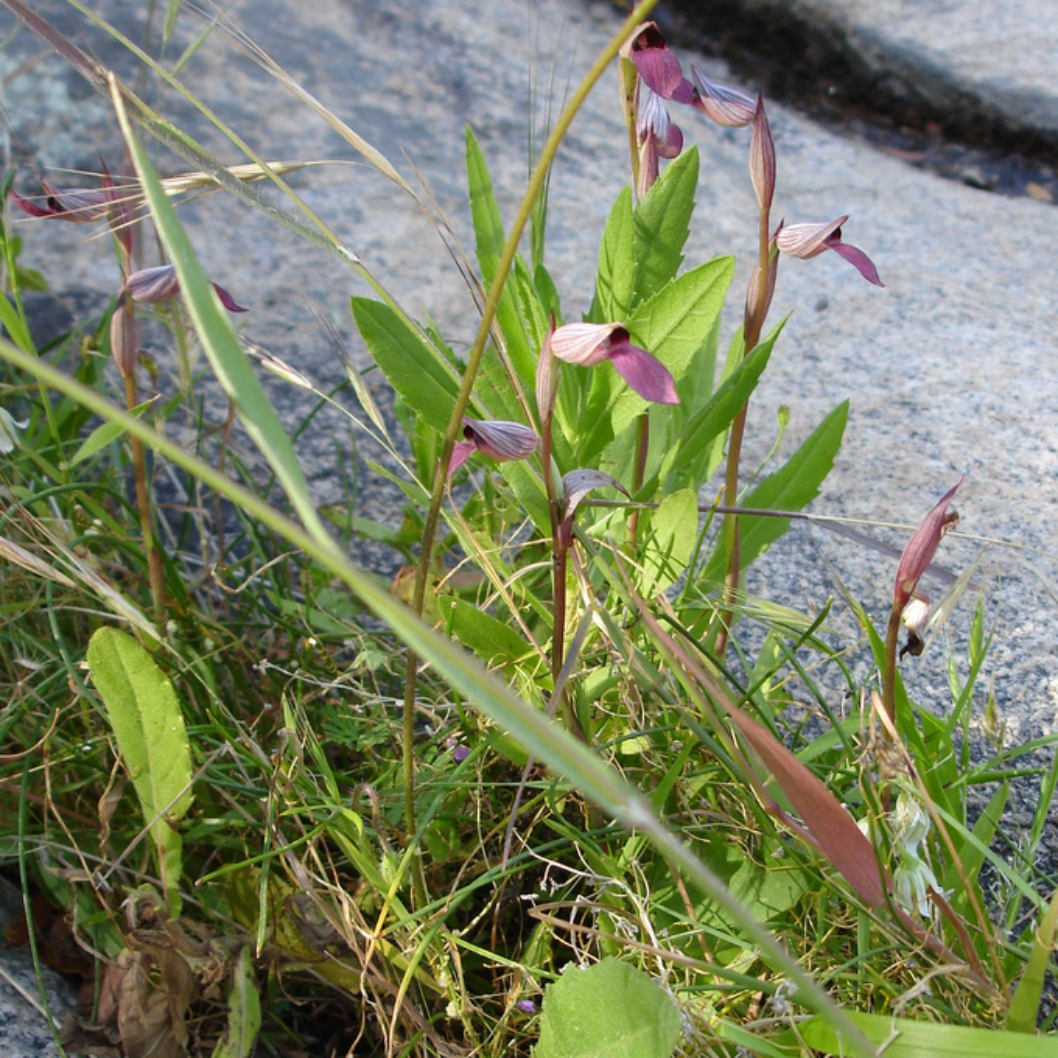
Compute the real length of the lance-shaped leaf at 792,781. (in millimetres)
82 mm
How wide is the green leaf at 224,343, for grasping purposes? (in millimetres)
6 mm
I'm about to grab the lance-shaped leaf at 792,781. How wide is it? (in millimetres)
11 mm
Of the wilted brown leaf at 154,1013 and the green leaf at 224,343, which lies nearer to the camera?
the green leaf
